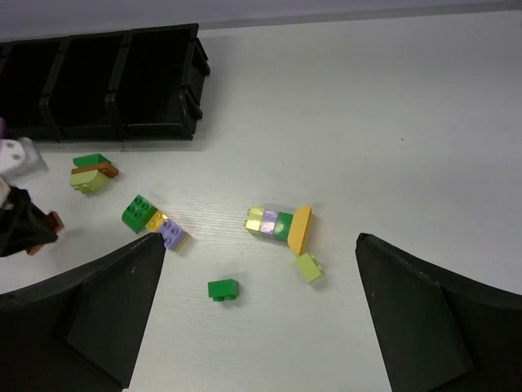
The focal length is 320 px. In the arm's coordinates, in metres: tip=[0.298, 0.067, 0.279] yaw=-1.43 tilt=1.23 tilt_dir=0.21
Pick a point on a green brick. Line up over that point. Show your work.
Green brick: at (136, 216)
Where the gripper would land: (301, 289)
Offset right in the image: about -0.227 m
Offset up in the image: about 0.101 m
Image right, in the arm's axes = (cos(yaw), sin(yaw)) = (cos(-1.43), sin(-1.43)) = (0.140, -0.990)
Image up, in the arm's axes = (-sin(yaw), cos(yaw)) = (0.990, 0.140)
Move = offset right * image right + offset up * image up = -0.227 * (0.140, -0.990) + 0.101 * (0.990, 0.140) = (0.068, 0.239) m
Goal = tip + move = (0.298, 0.067) + (0.068, 0.239) = (0.366, 0.306) m
Distance to move = sqrt(0.068^2 + 0.239^2) = 0.248 m
Lined up before moving (within 0.02 m)? 0.248 >= 0.02, so no
